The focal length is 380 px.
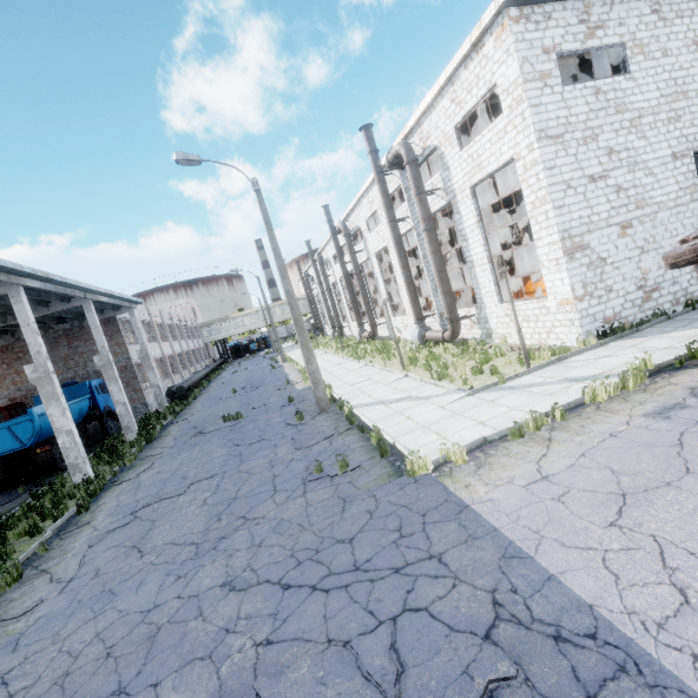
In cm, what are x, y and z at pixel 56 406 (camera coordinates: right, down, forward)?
(-1107, 215, 1441)

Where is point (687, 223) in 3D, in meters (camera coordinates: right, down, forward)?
(12.33, -4.57, 13.53)

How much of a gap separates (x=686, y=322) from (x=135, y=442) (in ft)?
76.8

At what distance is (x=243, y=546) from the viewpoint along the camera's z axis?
6.81 metres

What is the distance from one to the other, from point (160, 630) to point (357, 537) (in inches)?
118

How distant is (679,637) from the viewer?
10.8 ft

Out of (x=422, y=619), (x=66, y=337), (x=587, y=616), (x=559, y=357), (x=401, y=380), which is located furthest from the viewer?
(x=66, y=337)

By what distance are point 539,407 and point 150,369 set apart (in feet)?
85.4

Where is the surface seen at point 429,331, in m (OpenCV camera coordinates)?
(4.58, -0.98, 21.30)

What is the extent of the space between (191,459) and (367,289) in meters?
23.3

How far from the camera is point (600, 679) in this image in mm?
3152

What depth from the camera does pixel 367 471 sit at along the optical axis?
831cm

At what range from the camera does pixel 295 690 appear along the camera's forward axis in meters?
3.80

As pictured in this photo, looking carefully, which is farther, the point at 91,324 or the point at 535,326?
the point at 91,324

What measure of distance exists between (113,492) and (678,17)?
82.9 ft

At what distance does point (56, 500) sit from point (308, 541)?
10607 mm

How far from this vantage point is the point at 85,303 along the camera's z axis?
19.8 m

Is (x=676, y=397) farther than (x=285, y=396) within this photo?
No

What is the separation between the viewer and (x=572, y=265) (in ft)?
40.9

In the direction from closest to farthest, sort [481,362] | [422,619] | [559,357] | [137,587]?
[422,619], [137,587], [559,357], [481,362]

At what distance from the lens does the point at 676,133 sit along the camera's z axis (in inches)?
521

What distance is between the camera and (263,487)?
358 inches

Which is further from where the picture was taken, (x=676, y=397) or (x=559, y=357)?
(x=559, y=357)
